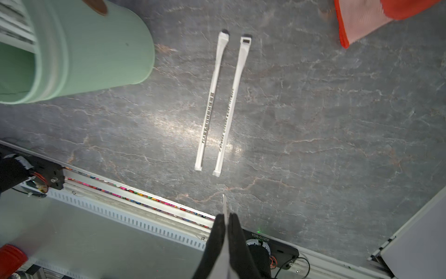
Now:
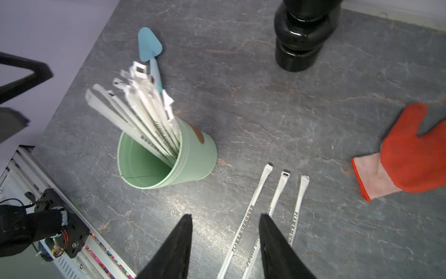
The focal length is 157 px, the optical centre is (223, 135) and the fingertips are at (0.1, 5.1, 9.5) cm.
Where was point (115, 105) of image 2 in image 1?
out of view
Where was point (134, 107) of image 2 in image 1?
out of view
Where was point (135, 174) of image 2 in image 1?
[15, 88]
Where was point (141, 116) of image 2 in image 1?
out of view
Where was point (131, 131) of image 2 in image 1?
out of view
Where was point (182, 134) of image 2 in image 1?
out of view
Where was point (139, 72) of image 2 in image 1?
out of view
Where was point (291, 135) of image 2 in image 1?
out of view
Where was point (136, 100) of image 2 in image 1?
out of view
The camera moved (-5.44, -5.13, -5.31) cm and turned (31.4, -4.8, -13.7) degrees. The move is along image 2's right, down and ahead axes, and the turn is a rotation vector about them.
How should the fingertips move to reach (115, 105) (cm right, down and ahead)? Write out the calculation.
Same point in image 1: out of view, so can't triangulate
Estimated depth ≈ 18.5 cm
Right of the camera ≈ -12.8 cm
Down from the camera ≈ -3.3 cm
Offset = (right, down, depth) - fingertips = (-12.8, -3.3, 18.5) - (0.1, 5.1, 9.5) = (-12.9, -8.4, 9.0) cm
Between the fingers? no
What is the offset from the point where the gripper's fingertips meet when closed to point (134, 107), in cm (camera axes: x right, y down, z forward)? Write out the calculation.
Same point in image 1: out of view, so can't triangulate
Estimated depth ≈ 18.0 cm
Right of the camera = (x - centre x) × depth / focal length = (134 - 223) × 18.0 / 157 = -10.2 cm
Down from the camera = (y - centre y) × depth / focal length = (107 - 135) × 18.0 / 157 = -3.2 cm
Offset = (right, down, depth) - fingertips = (-10.2, -3.2, 18.0) - (0.1, 5.1, 9.5) = (-10.3, -8.3, 8.5) cm
Between the fingers? no
